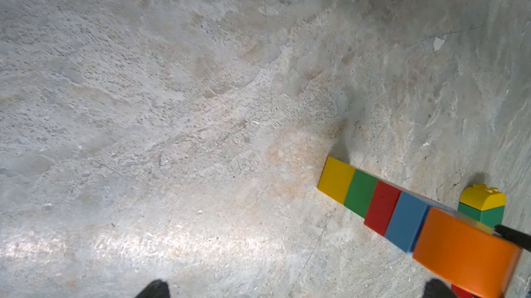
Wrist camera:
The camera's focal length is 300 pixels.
### lateral offset of the round-topped orange brick @ (466, 255) from the gripper fingers? Report lengths in centimeters. Digits only. Positive means left.
-9.4

